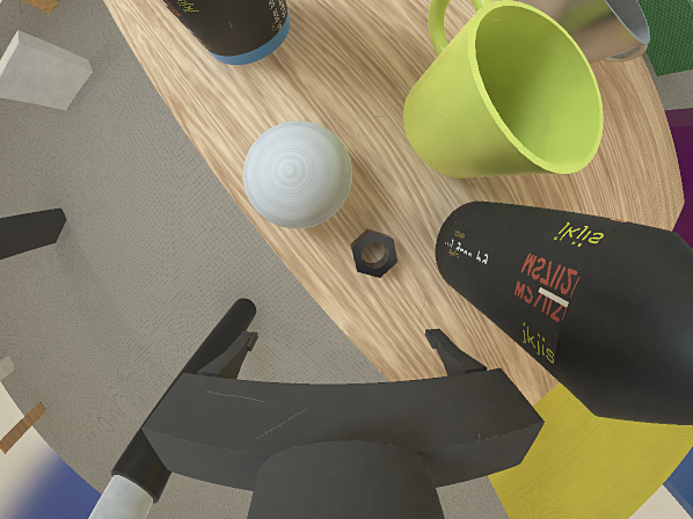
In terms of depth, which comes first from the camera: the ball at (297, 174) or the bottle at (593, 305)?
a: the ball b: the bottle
b
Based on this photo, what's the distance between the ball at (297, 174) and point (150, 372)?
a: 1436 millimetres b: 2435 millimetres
a
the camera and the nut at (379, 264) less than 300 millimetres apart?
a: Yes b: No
a
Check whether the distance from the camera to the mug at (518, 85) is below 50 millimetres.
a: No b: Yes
a
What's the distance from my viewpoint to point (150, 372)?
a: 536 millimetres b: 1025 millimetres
b
